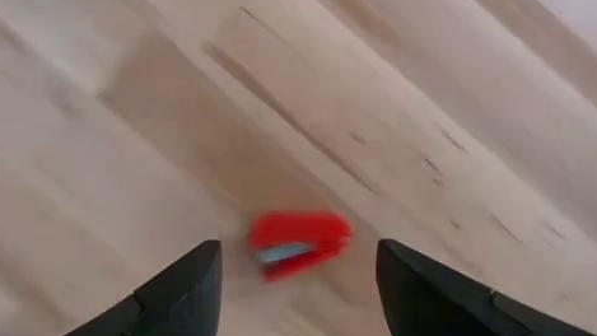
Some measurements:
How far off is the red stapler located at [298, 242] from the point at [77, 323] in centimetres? 10.2
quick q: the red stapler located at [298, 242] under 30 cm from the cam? yes
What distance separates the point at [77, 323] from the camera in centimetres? 16.6
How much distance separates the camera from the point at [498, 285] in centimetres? 18.2
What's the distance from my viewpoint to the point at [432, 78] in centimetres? 18.0
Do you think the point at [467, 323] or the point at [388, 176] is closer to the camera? point at [467, 323]
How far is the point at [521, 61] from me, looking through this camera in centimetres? 18.4
